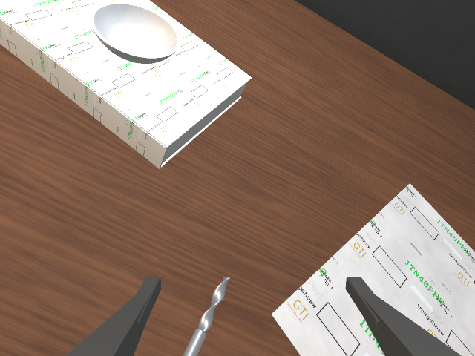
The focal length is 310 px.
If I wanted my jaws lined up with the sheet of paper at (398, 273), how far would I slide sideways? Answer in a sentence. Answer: The left/right displacement of the sheet of paper relative to the tool tip is 6.5 in to the right.
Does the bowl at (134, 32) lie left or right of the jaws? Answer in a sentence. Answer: From the hand's current position, the bowl is to the left.
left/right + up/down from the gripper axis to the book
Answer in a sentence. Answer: In the wrist camera view, aligning the jaws with the book takes a move of 4.5 in to the left and 4.4 in up.
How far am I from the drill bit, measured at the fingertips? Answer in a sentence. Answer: The drill bit is located 3.9 in from the end effector's fingertips.
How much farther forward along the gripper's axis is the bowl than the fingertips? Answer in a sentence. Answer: Along the gripper's pointing direction, the bowl lies ahead of the fingertips by 8.3 in.
